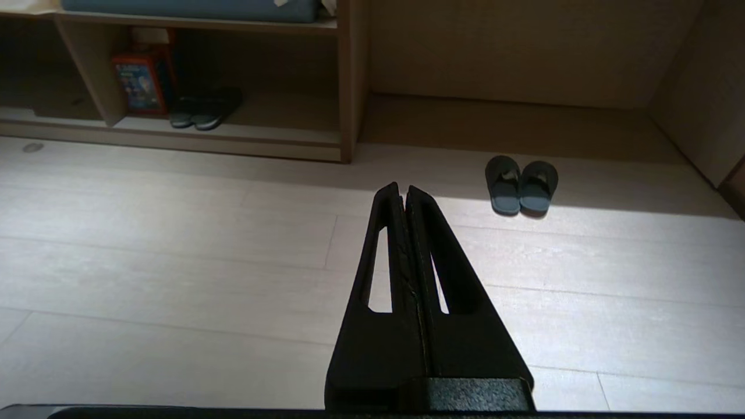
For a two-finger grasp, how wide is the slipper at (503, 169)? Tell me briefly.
Around 9.6 centimetres across.
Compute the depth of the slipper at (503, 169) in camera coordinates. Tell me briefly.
About 118.9 centimetres from the camera.
